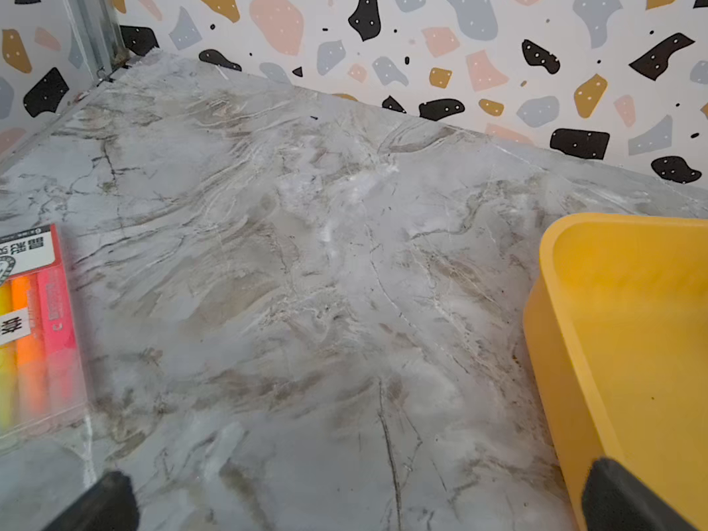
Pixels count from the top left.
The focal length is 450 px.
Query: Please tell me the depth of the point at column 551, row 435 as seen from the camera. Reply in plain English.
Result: Looks like 26.4 centimeters.
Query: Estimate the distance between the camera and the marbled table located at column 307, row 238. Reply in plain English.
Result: The camera is 33.4 centimeters from the marbled table located at column 307, row 238.
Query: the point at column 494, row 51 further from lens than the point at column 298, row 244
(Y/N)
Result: Y
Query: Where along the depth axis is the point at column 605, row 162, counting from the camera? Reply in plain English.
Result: 45.2 centimeters, roughly.
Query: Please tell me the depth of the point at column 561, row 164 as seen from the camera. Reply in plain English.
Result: 41.9 centimeters.
